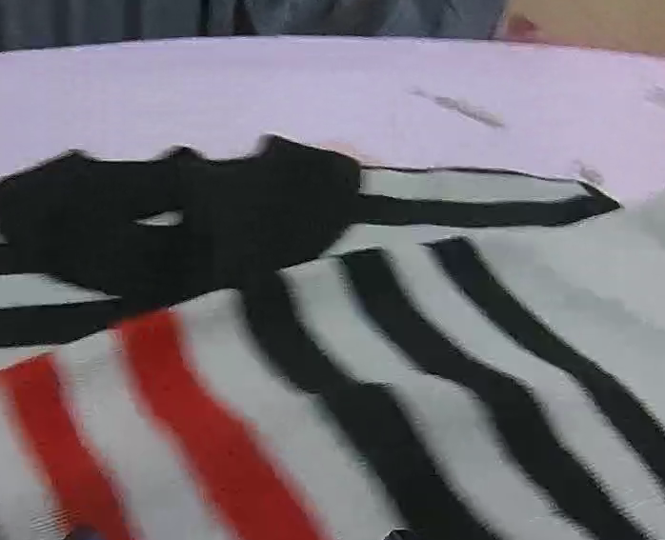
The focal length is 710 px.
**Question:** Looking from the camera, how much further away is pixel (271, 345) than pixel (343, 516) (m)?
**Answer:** 0.048

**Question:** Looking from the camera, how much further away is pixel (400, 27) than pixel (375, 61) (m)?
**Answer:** 1.049

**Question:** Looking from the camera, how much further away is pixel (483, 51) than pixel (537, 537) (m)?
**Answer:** 0.376

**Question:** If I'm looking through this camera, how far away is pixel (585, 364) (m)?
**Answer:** 0.217

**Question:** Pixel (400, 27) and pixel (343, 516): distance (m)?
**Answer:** 1.501

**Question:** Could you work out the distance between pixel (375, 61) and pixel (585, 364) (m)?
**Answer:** 0.314

